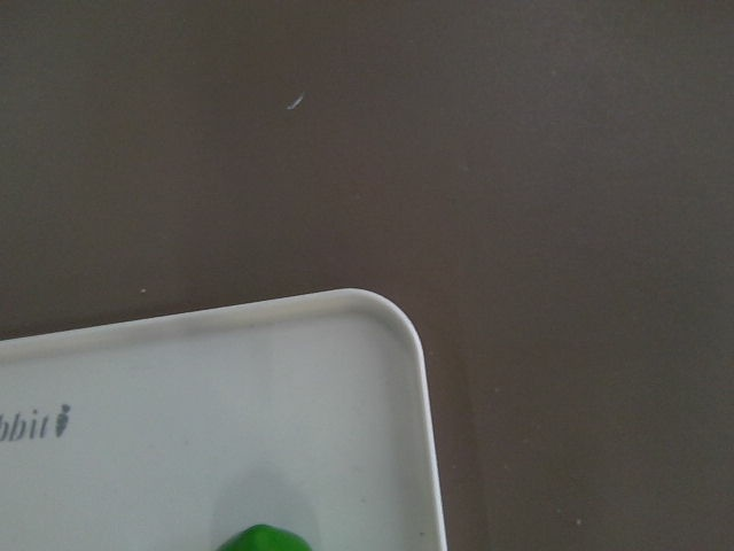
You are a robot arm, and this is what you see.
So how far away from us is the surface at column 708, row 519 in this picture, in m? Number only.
0.212
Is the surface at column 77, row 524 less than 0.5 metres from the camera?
yes
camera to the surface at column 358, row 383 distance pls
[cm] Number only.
24.8
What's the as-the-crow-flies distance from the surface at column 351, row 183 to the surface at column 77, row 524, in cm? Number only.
22.5
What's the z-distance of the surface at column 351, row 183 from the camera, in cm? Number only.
26.2
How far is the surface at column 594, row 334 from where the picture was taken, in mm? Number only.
229
